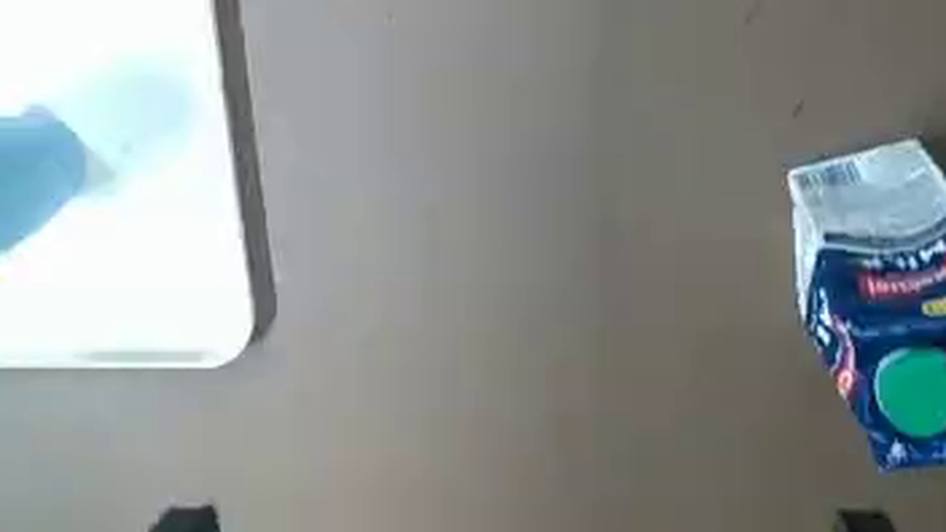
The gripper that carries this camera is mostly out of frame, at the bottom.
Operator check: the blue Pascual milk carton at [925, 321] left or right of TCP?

right

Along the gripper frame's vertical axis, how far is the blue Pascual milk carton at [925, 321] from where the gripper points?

down by 3.1 cm

